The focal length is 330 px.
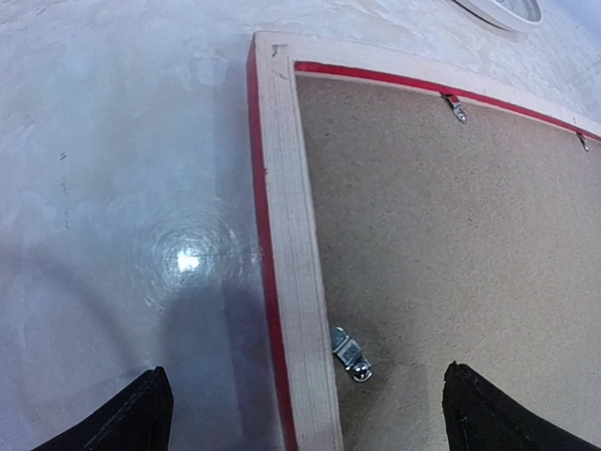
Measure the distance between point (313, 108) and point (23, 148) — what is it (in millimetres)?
120

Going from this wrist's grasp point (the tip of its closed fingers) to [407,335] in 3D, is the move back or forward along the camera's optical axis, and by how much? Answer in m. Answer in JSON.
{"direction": "forward", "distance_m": 0.021}

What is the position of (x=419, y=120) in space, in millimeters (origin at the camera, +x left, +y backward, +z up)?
(-54, -141, 49)

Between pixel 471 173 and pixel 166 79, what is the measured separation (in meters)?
0.145

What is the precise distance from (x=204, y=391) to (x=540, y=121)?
25.0 cm

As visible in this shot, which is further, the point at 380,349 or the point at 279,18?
the point at 279,18

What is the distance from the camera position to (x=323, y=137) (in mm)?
124

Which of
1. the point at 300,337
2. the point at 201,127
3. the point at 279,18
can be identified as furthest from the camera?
the point at 279,18

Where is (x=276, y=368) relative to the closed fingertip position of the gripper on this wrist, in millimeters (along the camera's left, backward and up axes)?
(9, -9, 3)

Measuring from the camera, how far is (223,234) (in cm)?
11.5

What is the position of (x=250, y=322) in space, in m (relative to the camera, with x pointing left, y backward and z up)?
(0.018, -0.111, -0.034)

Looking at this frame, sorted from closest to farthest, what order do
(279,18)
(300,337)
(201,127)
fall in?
(300,337)
(201,127)
(279,18)

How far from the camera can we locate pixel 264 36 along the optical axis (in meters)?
0.116

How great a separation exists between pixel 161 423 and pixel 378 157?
0.125 m

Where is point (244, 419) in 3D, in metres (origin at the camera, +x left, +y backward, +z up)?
(0.020, -0.102, -0.068)

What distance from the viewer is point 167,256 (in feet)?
0.354

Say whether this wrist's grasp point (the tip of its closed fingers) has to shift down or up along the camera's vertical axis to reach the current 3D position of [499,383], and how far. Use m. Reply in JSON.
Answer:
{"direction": "down", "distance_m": 0.023}

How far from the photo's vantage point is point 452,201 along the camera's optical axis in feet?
0.447

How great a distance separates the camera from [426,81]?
0.139 meters

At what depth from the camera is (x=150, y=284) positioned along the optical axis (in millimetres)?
104

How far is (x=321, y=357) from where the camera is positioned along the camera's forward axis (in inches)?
3.78

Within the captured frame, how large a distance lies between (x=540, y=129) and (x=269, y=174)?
19.5 cm

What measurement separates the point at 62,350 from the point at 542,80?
1.224 ft

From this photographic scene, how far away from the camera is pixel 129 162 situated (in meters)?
0.110

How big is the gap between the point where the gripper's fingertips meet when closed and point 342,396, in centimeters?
1.7

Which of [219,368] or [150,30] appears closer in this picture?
[219,368]

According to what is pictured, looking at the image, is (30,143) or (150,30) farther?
(150,30)
